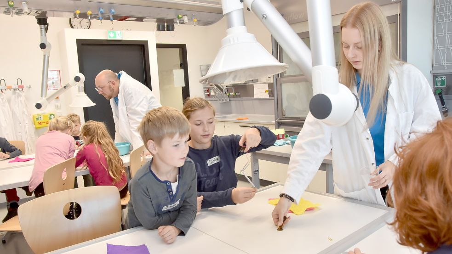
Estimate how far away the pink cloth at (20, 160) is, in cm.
327.3
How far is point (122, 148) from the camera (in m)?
3.15
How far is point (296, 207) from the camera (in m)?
1.42
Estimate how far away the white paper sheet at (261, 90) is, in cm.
515.6
